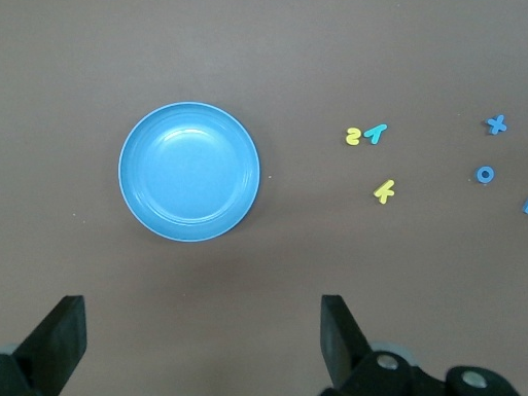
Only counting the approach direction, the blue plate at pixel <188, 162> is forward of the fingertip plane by 413 millimeters.
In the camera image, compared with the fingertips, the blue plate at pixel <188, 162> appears higher.
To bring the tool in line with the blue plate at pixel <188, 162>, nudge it left.
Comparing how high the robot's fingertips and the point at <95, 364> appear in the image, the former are higher.
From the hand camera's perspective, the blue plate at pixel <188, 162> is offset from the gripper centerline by 14 millimeters up.
